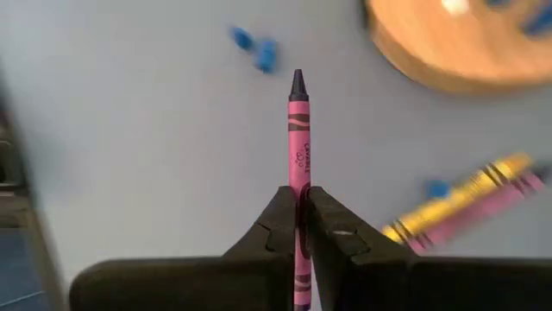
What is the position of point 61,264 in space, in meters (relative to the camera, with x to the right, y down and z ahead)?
(-0.191, 0.099, 0.250)

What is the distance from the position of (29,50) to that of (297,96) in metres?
0.298

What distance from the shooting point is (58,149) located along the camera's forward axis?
0.253 metres

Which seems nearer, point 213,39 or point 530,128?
point 530,128

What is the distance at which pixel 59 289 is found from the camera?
0.814 ft

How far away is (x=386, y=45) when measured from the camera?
0.547ft

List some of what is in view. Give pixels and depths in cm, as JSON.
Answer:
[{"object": "pink-purple crayon", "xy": [297, 139], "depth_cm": 10.3}]

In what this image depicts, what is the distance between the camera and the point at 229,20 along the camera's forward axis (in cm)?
21.0

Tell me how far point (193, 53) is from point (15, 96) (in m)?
0.195

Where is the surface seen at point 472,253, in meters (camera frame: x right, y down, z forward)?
(0.118, 0.059, 0.166)

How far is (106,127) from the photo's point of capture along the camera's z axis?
0.238 metres

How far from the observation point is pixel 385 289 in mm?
47

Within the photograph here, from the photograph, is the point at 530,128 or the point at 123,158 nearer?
the point at 530,128

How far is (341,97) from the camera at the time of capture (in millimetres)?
187

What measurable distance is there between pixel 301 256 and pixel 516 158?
147 mm

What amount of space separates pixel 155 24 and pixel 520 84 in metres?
0.246

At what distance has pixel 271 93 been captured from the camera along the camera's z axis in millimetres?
200

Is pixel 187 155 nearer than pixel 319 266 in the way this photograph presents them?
No
